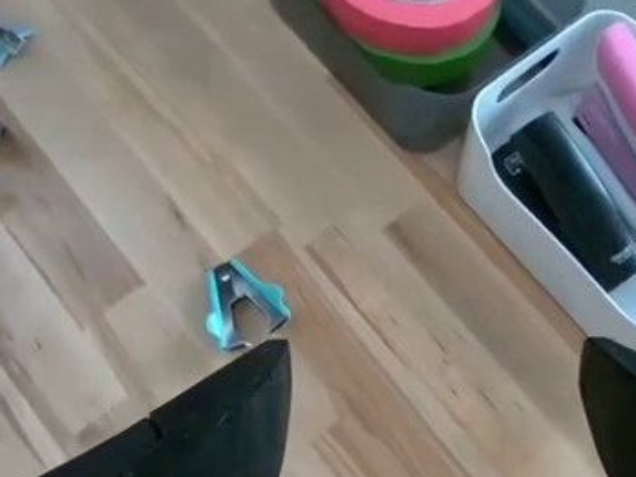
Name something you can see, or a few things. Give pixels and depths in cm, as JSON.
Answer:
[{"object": "tray", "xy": [424, 105], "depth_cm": 34.3}]

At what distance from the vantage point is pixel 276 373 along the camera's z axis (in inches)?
3.70

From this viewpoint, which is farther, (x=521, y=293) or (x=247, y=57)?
(x=247, y=57)

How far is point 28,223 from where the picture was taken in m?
0.38

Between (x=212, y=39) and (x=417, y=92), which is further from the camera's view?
(x=212, y=39)

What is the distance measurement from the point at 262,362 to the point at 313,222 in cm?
29.4

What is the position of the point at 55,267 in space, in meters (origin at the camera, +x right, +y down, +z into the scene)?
(-0.155, 0.018, 0.374)

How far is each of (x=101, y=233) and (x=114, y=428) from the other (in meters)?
0.12

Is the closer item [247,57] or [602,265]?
[602,265]

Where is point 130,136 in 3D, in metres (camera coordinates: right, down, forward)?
(-0.121, -0.066, 0.406)

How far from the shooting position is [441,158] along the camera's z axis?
0.41 meters

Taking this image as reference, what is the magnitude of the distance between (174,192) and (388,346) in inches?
6.60

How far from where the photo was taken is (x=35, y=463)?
0.34 meters

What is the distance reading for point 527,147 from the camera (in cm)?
36.4

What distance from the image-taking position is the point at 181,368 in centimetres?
35.3

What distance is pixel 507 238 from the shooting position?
1.219 feet

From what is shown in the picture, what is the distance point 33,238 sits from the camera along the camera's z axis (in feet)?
1.25

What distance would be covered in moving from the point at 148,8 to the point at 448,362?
0.32 m
